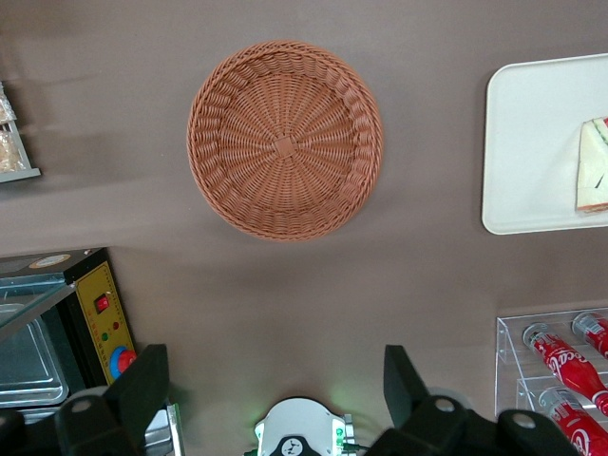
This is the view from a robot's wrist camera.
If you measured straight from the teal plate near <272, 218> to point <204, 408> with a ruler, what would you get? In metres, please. I don't see the teal plate anywhere in the frame.
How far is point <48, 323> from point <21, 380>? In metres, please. They're about 0.158 m apart.
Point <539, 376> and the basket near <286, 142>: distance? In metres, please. approx 0.636 m
